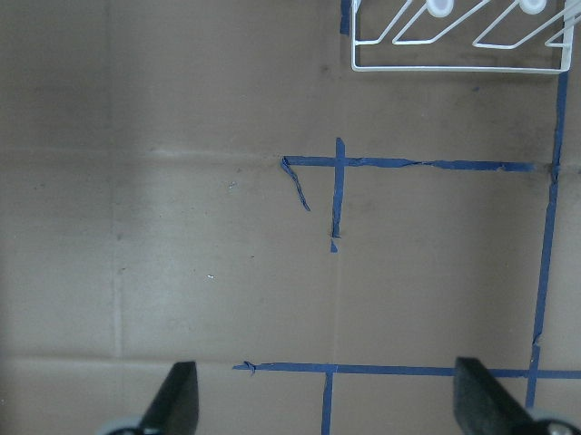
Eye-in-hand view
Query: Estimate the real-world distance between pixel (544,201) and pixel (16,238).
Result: 59.6 cm
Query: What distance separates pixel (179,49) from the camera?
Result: 45.3 cm
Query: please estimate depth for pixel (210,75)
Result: 45.6 cm
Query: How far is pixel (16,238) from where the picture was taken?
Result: 47.8 cm
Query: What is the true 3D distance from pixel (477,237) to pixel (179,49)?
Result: 38.9 cm
